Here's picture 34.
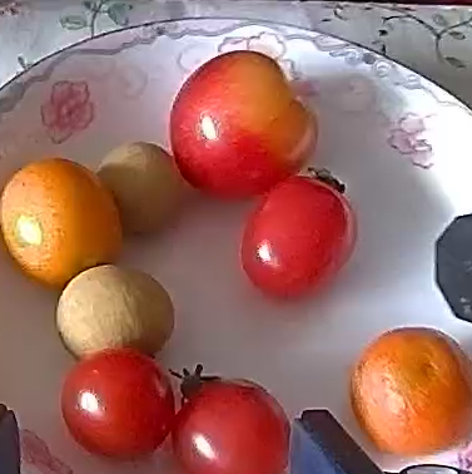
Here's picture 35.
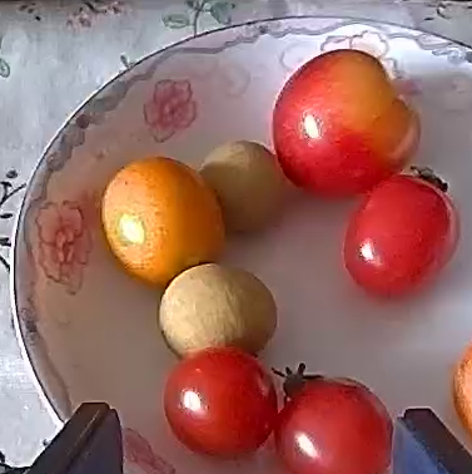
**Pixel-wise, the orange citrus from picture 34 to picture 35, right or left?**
Right.

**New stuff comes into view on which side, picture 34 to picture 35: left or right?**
Left.

